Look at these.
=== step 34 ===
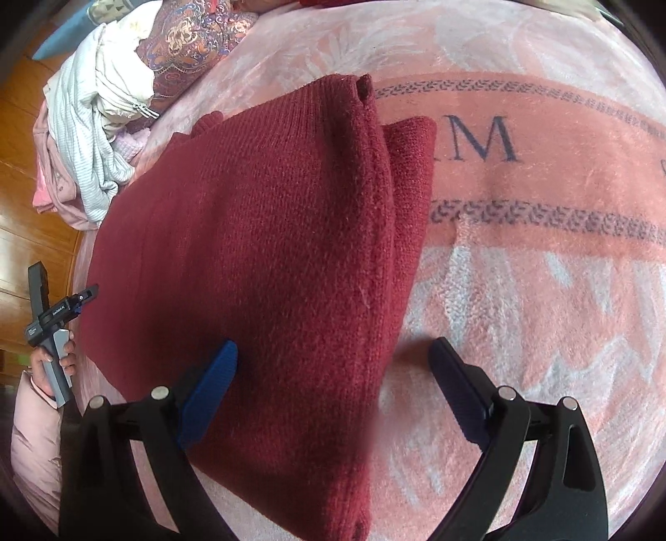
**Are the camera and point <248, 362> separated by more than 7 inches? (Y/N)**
N

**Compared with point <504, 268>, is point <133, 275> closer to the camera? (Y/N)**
N

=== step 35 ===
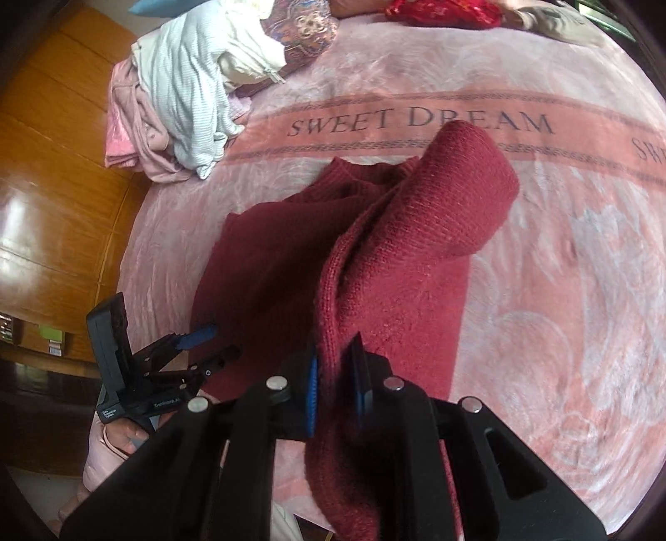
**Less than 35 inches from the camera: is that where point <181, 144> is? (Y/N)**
Y

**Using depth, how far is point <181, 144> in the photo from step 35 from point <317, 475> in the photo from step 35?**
From point <181, 144> in the photo from step 35 to point <317, 475> in the photo from step 35 it is 26.2 inches.

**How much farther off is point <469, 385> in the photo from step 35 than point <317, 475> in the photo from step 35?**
The depth gap between point <317, 475> in the photo from step 35 and the farther point <469, 385> in the photo from step 35 is 3.9 inches.

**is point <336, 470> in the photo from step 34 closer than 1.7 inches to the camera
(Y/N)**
N

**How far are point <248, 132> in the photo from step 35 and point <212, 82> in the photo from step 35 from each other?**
Going straight from point <248, 132> in the photo from step 35 to point <212, 82> in the photo from step 35 covers 5.7 inches.

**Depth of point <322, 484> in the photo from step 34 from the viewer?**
Point <322, 484> in the photo from step 34 lies at roughly 3.5 inches from the camera.

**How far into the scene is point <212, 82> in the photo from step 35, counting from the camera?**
The estimated depth of point <212, 82> in the photo from step 35 from the camera is 14.0 inches.

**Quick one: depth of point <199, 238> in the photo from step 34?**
The z-distance from the camera to point <199, 238> in the photo from step 34 is 6.3 inches.

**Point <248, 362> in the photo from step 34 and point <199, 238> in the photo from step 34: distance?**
As the crow flies, point <248, 362> in the photo from step 34 to point <199, 238> in the photo from step 34 is 3.7 inches.

